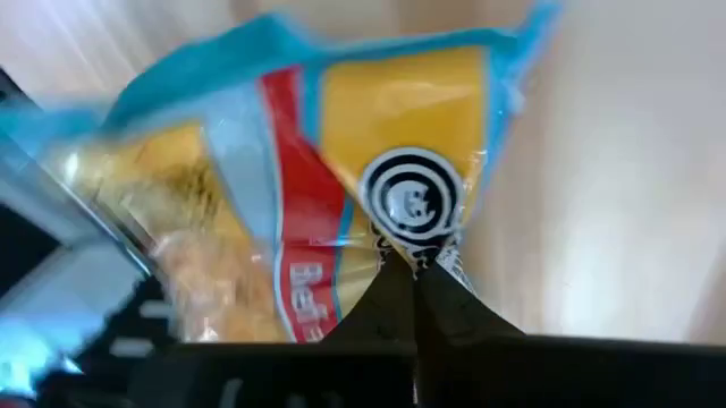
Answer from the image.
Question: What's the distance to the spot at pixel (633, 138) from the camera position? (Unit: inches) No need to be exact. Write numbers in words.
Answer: Four inches

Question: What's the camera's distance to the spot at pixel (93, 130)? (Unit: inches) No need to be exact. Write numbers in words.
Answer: Five inches

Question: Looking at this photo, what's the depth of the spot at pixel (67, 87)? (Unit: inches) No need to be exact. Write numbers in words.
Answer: Five inches

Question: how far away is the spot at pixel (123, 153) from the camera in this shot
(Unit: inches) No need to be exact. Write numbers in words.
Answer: Five inches

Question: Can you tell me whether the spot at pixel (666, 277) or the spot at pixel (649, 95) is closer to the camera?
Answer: The spot at pixel (649, 95)

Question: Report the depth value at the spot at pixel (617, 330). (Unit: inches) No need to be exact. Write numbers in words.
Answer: Six inches

